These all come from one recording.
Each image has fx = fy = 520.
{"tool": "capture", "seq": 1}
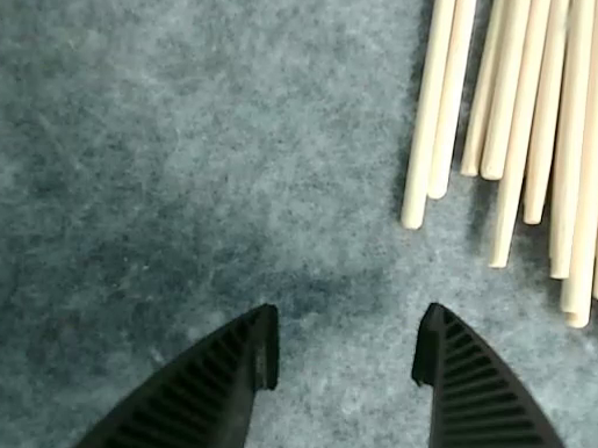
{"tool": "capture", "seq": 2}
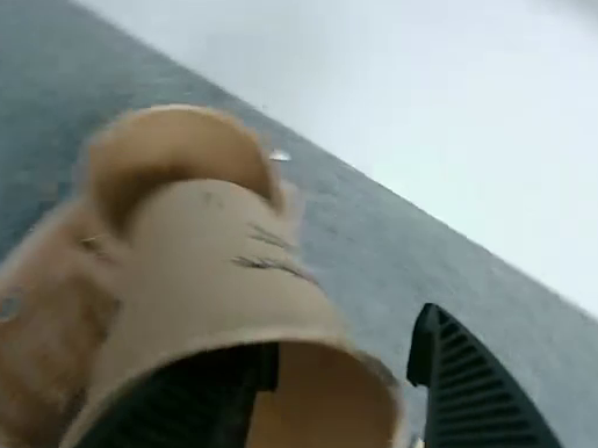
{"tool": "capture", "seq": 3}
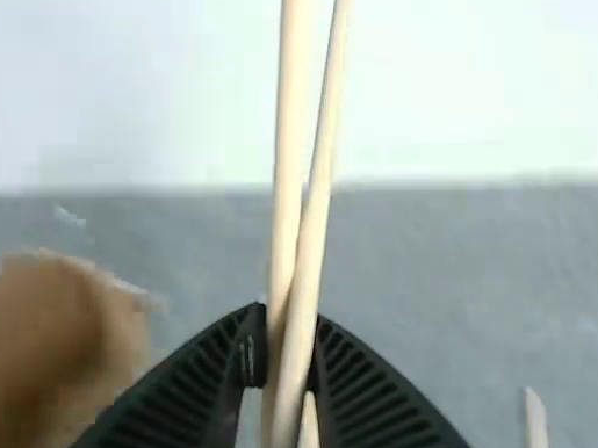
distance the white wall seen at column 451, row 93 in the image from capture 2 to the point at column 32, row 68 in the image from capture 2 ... 32.4 centimeters
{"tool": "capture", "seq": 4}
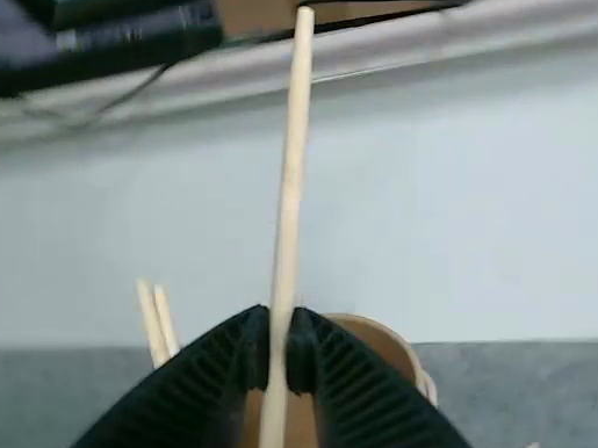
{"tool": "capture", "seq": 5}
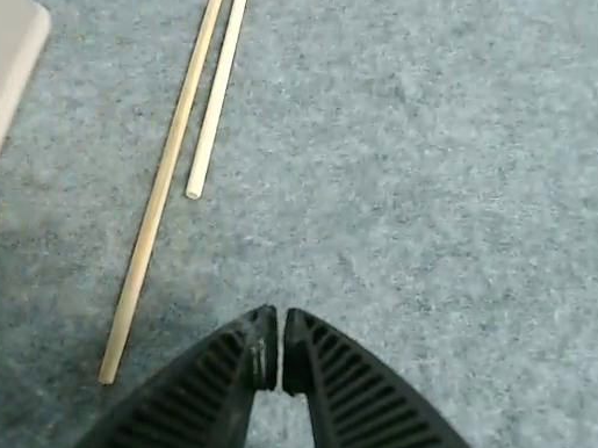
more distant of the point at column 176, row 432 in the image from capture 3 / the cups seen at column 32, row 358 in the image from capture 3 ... the cups seen at column 32, row 358 in the image from capture 3
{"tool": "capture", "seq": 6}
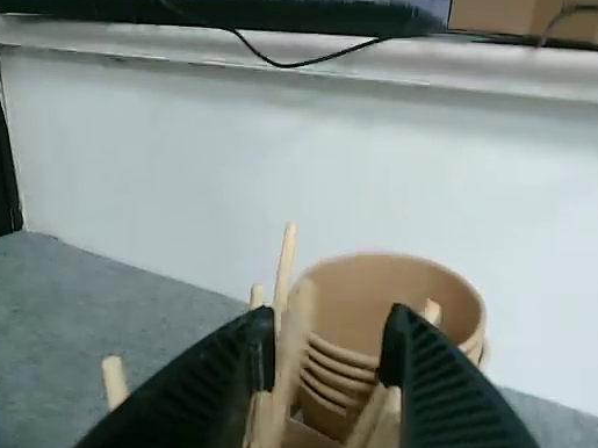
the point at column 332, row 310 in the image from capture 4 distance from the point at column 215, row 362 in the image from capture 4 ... 36.7 centimeters
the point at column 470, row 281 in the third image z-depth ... 39.8 centimeters
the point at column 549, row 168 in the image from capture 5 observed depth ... 20.9 centimeters
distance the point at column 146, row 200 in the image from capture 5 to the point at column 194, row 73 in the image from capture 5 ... 6.6 centimeters
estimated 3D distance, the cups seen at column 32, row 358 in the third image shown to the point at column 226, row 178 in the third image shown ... 28.1 centimeters
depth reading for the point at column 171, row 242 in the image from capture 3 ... 42.7 centimeters
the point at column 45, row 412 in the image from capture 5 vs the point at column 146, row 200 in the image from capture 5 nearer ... the point at column 45, row 412 in the image from capture 5
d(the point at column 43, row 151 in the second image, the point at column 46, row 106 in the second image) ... 4.3 centimeters
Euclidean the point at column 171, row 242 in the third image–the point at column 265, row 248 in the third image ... 7.7 centimeters
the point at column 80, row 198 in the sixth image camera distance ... 62.9 centimeters
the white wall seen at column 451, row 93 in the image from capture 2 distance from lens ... 35.6 centimeters
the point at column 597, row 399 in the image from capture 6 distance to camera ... 39.6 centimeters
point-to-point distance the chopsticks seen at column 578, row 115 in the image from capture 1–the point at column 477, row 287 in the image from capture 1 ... 5.2 centimeters
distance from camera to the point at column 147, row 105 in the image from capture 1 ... 13.7 centimeters
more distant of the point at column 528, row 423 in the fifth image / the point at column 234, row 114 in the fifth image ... the point at column 234, row 114 in the fifth image
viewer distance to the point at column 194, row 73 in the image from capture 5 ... 22.9 centimeters
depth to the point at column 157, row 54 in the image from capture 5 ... 23.5 centimeters
